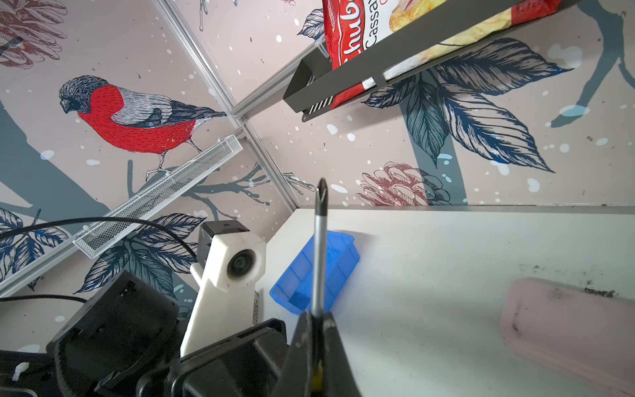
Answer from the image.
- How far does the camera sit from pixel (75, 100)?
1. 778 mm 2. 1094 mm 3. 553 mm
- 3
- How far does the camera sit from pixel (202, 358)?
1. 205 mm 2. 141 mm
- 2
- How far does the camera sit from pixel (530, 120)?
1. 379 mm 2. 628 mm 3. 229 mm
- 1
- How far does the camera sit from pixel (579, 204)?
1. 238 mm 2. 394 mm 3. 653 mm 4. 1083 mm
- 2
- How far does the camera sit from pixel (261, 158)?
1. 114 mm 2. 445 mm 3. 879 mm 4. 225 mm
- 3
- How far does the camera sit from pixel (543, 256)?
1. 564 mm 2. 346 mm
- 2
